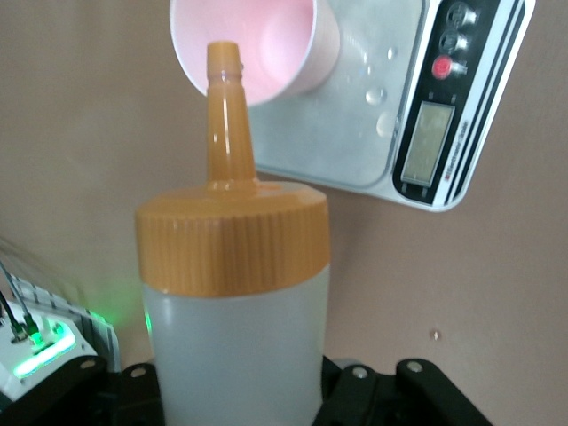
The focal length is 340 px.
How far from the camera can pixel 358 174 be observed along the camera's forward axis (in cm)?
24.8

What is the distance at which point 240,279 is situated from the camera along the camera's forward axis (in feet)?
0.248

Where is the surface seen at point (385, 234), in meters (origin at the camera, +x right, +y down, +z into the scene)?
(0.085, 0.017, 0.292)

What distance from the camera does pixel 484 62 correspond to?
210 mm

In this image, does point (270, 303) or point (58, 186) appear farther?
point (58, 186)

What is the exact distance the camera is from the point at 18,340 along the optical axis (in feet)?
1.688

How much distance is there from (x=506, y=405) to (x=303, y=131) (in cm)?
29.7

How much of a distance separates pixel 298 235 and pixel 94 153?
388 mm

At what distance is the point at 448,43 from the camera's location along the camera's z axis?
21.3 centimetres

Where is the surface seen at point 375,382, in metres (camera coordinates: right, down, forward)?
(0.028, 0.052, 0.106)

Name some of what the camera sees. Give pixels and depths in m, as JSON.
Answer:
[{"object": "sauce bottle", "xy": [235, 311], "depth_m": 0.077}, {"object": "pink cup", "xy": [258, 45], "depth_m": 0.239}]

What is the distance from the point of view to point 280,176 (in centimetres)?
27.6

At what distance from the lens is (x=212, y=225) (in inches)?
2.92

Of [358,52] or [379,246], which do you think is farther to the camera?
[379,246]

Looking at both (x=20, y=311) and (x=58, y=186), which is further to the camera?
(x=20, y=311)

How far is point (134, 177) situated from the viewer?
14.95 inches

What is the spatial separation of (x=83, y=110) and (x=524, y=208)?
43.0cm
